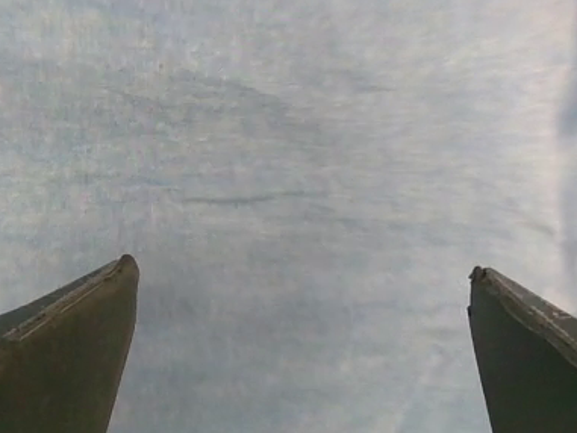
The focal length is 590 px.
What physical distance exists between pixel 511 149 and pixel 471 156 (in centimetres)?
4.1

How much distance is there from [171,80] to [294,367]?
0.183 metres

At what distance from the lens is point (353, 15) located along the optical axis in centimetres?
37.2

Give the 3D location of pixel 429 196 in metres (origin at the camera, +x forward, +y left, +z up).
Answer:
(0.404, -0.097, 0.014)

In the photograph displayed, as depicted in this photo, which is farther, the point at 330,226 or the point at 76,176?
the point at 330,226

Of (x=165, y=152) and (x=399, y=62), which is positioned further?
(x=399, y=62)

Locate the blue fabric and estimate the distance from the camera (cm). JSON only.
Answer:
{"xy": [224, 112], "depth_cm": 33.7}

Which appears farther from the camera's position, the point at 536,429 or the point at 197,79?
the point at 197,79

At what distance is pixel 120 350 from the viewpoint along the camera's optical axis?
14.2 cm

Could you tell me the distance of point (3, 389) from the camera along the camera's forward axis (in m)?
0.092

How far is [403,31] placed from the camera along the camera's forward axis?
38.9cm

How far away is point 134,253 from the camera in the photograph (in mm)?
319

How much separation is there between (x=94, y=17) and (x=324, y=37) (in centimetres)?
13.5

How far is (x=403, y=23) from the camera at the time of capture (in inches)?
15.30

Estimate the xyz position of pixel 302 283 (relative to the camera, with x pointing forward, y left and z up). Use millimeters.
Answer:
(364, -9, -41)

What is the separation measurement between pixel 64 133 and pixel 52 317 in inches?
8.41

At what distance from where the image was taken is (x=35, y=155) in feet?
0.970

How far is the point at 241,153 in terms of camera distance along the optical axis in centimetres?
34.2
